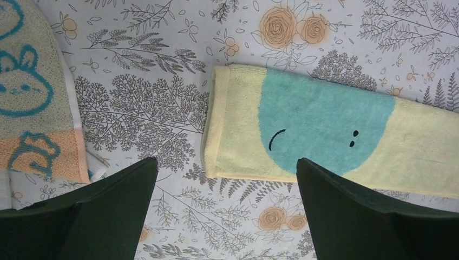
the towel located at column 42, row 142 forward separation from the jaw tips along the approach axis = 49 millimeters
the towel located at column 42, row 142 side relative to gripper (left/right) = Left
